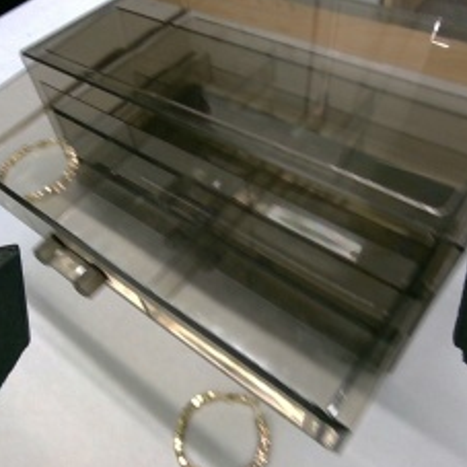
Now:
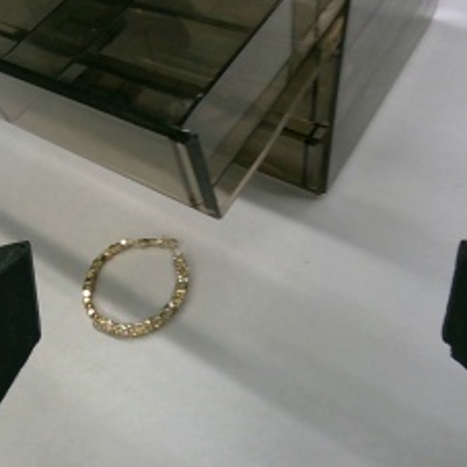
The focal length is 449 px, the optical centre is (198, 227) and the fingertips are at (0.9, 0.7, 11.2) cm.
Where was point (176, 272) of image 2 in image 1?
[258, 432]
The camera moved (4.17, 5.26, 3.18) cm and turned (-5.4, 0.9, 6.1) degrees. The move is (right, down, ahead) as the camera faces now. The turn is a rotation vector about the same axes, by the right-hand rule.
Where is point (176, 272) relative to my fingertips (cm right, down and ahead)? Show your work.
In image 1: (258, 432)
Lens distortion: small
Corrected for the turn = (258, 432) rotated by (5.4, -0.9, -6.1) degrees = (267, 376)
Parallax in y = 376 - 272 = 104 px
Pixels from centre = 376 - 227 = 149 px
Depth = (focal length × move down - pixels from centre × move ahead) / parallax = (449 × 5.26 - 149 × 3.18) / 104 = (2361.74 - 473.82) / 104 = 1887.92 / 104 = 18.2 cm
Right of the camera = (x - centre x) × depth / focal length = (176 - 198) × 18.2 / 449 = -0.9 cm
Down from the camera = (y - centre y) × depth / focal length = (272 - 227) × 18.2 / 449 = 1.8 cm
Offset = (right, down, depth) - fingertips = (-0.9, 1.8, 18.2) - (0.9, 0.7, 11.2) = (-1.8, 1.1, 7.0) cm
Between the fingers? no
